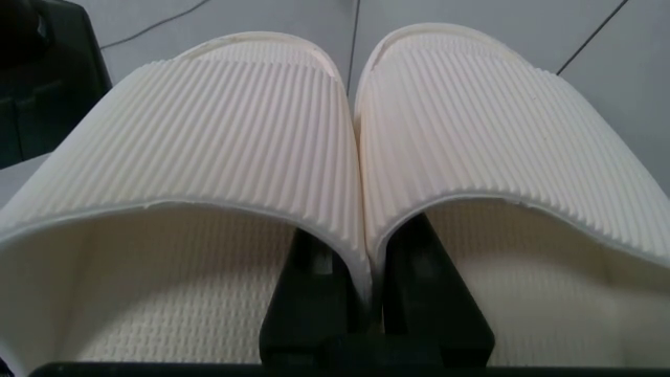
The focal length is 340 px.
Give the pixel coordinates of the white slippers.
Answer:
(209, 136)

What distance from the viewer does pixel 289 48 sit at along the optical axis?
164mm
